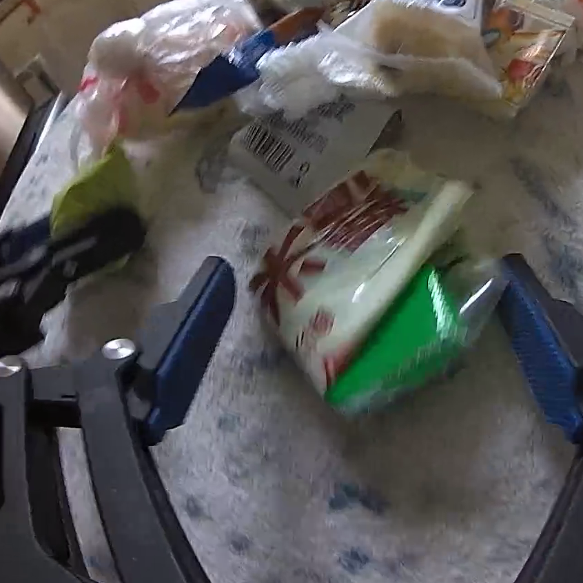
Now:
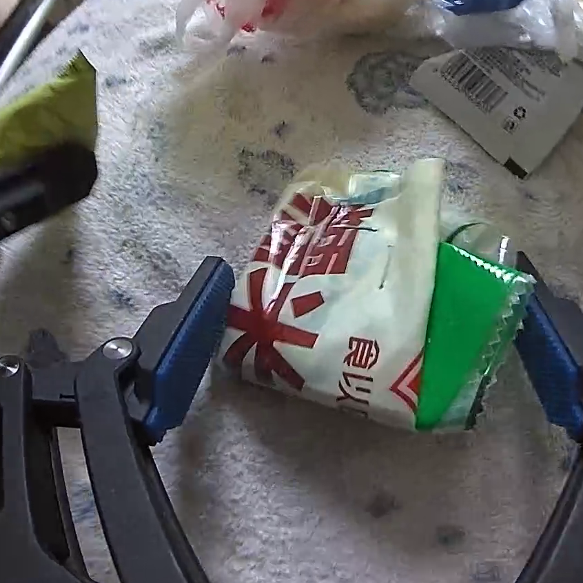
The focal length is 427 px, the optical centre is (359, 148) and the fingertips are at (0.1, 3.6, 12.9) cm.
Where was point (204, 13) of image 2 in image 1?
[85, 141]
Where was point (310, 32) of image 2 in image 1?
[157, 136]
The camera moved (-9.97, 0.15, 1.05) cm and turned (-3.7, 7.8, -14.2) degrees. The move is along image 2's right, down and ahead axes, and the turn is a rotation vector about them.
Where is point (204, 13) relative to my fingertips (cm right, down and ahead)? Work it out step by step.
In image 1: (85, 141)
Lens distortion: too large to triangulate
Depth ≈ 15.6 cm
Right of the camera ≈ -6.2 cm
Down from the camera ≈ -5.4 cm
From the fingertips = (right, down, depth) - fingertips = (-6.2, -5.4, 15.6) - (0.1, 3.6, 12.9) = (-6.3, -9.0, 2.7) cm
Between the fingers? no
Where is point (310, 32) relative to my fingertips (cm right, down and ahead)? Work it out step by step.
In image 1: (157, 136)
Lens distortion: too large to triangulate
Depth ≈ 16.6 cm
Right of the camera = (x - centre x) * depth / focal length = (310 - 359) * 16.6 / 427 = -1.9 cm
Down from the camera = (y - centre y) * depth / focal length = (32 - 148) * 16.6 / 427 = -4.5 cm
From the fingertips = (right, down, depth) - fingertips = (-1.9, -4.5, 16.6) - (0.1, 3.6, 12.9) = (-2.0, -8.1, 3.7) cm
Between the fingers? no
